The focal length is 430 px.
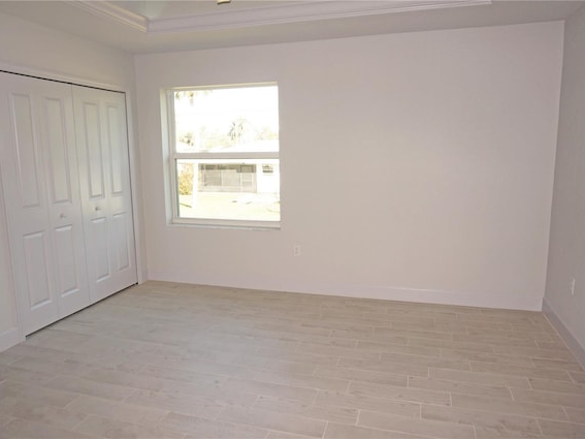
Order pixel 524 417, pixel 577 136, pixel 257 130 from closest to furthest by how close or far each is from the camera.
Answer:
1. pixel 524 417
2. pixel 577 136
3. pixel 257 130

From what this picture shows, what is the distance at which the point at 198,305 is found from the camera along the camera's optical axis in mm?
4041

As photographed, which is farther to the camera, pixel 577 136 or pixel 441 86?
pixel 441 86

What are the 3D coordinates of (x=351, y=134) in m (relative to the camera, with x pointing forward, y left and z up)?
(4.00, -0.55, 0.79)

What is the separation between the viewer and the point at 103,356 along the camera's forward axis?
3.06 m

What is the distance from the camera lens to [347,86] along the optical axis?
3.94m

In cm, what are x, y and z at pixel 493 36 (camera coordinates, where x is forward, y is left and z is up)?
(354, -166, 150)

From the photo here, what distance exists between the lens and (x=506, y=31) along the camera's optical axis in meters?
3.50

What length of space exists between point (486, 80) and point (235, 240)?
2.77 m

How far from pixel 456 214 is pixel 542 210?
2.24 ft

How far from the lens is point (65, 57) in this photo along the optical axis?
3.59 m

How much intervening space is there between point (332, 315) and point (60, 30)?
327cm

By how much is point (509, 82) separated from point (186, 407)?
3441mm

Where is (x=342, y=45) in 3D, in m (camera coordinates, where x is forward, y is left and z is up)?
(3.89, -0.45, 1.57)

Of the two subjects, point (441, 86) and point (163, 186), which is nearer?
point (441, 86)

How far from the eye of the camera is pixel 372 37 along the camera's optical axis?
3.81 m

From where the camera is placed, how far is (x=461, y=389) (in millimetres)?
2578

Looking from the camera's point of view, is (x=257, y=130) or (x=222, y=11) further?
(x=257, y=130)

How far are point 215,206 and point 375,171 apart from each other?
177cm

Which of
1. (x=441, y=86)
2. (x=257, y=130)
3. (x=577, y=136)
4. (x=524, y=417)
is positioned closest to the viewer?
(x=524, y=417)

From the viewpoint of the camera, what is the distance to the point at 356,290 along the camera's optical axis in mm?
4203

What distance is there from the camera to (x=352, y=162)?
4032 millimetres

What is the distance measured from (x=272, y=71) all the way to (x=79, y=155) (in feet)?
6.23
